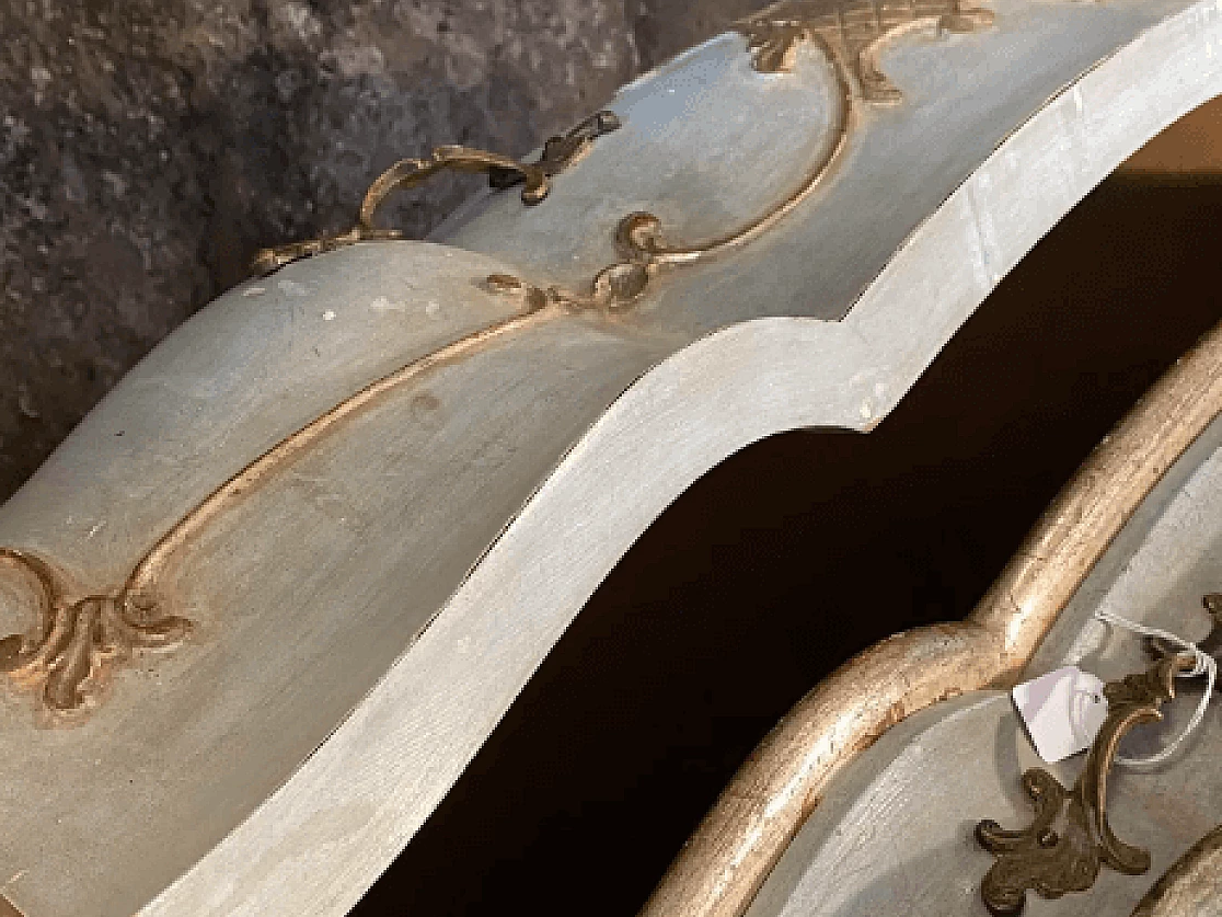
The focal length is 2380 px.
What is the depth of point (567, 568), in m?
0.588
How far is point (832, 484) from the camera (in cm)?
80.0
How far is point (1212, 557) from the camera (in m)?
0.671
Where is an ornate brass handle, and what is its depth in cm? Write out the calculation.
Pixel: (450, 162)
Edge pixels: (254, 258), (621, 123)
Size in pixels = sqrt((621 - 254)^2 + (258 - 123)^2) = 391 px
Physical size ≈ 12.2 cm
Depth = focal length * physical size / size in pixels = 2380 * 12.2 / 391 = 74.3 cm
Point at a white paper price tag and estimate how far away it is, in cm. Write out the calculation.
Pixel: (1061, 711)
Edge pixels: (1040, 756), (1082, 669)
Size in pixels = sqrt((1082 - 1040)^2 + (756 - 669)^2) = 97 px
Physical size ≈ 2.6 cm
Depth = focal length * physical size / size in pixels = 2380 * 2.6 / 97 = 63.8 cm
